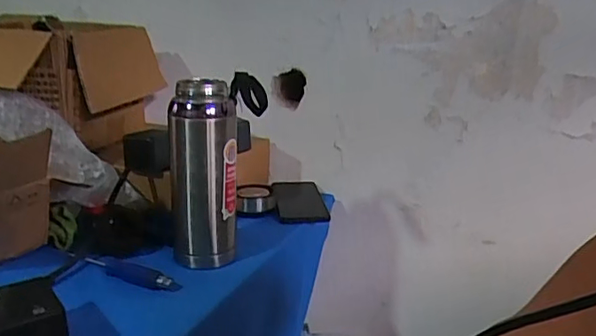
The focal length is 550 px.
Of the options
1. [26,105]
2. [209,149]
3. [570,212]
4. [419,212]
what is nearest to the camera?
[209,149]

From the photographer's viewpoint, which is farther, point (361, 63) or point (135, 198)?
point (361, 63)

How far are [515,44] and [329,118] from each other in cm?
30.6

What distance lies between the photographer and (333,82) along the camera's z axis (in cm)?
92.7

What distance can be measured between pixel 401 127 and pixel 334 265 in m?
0.258

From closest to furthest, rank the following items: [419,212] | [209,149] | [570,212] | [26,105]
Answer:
[209,149] < [26,105] < [570,212] < [419,212]

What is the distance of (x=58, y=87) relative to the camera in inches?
30.36

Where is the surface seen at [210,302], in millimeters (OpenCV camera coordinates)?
(-93, 143, 585)

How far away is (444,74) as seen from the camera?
2.695 ft

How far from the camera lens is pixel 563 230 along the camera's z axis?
0.824 m

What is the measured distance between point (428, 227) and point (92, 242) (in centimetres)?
51.1

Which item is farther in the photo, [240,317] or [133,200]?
[133,200]

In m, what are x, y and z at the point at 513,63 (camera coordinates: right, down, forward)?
(0.308, -0.149, 0.784)

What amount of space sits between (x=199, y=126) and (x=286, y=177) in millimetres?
343

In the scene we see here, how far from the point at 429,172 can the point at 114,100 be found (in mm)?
595

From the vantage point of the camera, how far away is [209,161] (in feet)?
2.057

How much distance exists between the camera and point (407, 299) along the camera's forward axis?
931mm

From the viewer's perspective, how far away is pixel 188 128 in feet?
2.018

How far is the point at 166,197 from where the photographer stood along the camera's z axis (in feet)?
2.489

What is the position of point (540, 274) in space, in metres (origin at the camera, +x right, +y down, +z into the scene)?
(0.385, 0.168, 0.869)

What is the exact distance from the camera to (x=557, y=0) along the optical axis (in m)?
0.749

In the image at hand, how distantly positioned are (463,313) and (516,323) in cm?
68.4

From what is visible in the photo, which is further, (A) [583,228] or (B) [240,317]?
(A) [583,228]
